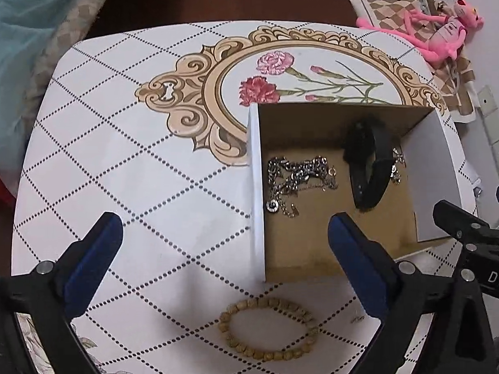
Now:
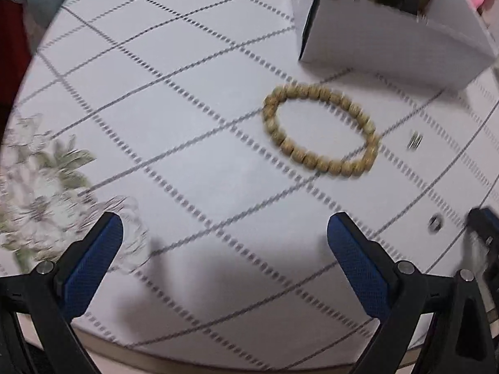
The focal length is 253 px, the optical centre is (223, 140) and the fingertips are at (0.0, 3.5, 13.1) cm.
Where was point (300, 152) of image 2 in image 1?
[251, 350]
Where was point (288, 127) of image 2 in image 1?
[241, 332]
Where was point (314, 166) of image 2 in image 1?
[262, 356]
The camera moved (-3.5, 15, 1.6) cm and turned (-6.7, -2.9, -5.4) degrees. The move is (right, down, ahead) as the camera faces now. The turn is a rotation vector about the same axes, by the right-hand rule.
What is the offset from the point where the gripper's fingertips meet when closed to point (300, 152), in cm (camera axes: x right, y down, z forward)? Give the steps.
Match in image 1: (251, 350)
Lens distortion: too large to triangulate
Estimated depth ≈ 15.8 cm
Right of the camera ≈ 5.0 cm
Down from the camera ≈ 0.8 cm
From the fingertips = (right, down, depth) − fingertips = (5.0, 0.8, 15.8) − (0.0, 3.5, 13.1) = (5.0, -2.7, 2.7) cm
Would closing now pinch that exact spot? no
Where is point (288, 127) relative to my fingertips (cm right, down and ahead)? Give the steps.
Match in image 1: (241, 332)
Lens distortion: too large to triangulate
Estimated depth ≈ 16.7 cm
Right of the camera = (x − centre x) × depth ÷ focal length = (288 − 223) × 16.7 ÷ 253 = 4.3 cm
Down from the camera = (y − centre y) × depth ÷ focal length = (127 − 140) × 16.7 ÷ 253 = -0.9 cm
From the fingertips = (right, down, depth) − fingertips = (4.3, -0.9, 16.7) − (0.0, 3.5, 13.1) = (4.3, -4.4, 3.6) cm
Would closing now pinch that exact spot? no
